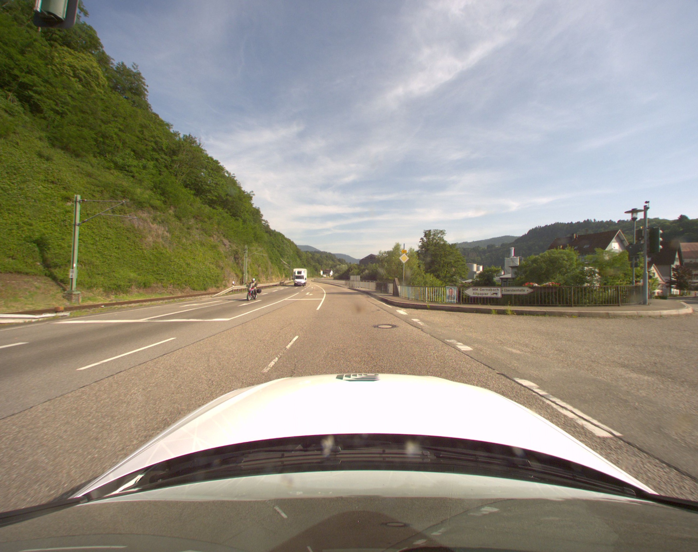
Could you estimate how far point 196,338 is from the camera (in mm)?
7103

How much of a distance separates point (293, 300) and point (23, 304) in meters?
16.3

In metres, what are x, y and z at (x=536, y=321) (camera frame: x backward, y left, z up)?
(-9.31, -6.52, -1.65)

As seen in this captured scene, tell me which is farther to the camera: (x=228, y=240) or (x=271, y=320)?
(x=228, y=240)

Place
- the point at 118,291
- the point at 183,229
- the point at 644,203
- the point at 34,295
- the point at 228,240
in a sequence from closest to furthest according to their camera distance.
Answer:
the point at 644,203 → the point at 34,295 → the point at 118,291 → the point at 183,229 → the point at 228,240

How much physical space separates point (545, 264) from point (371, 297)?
44.5 meters

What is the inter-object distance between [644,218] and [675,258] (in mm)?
102737

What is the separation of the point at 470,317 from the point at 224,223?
5026cm

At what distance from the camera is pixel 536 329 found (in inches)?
306

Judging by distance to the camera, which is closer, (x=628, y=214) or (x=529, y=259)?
(x=628, y=214)

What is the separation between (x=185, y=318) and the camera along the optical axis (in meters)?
11.2

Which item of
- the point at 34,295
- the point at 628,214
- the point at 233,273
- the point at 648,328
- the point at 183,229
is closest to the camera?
the point at 648,328

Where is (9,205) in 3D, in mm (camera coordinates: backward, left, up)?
(-21058, 27733, 5456)

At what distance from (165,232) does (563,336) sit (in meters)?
43.3

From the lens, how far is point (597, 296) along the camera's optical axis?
11.6 meters

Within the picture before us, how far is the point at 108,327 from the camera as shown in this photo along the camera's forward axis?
904 cm

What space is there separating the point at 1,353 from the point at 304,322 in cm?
708

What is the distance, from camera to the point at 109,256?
25698 mm

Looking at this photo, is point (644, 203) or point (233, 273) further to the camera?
point (233, 273)

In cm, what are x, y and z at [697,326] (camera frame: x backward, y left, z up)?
(-801, -1055, -158)

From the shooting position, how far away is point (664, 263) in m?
77.5

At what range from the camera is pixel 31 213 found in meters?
21.8

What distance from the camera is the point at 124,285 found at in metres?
23.3
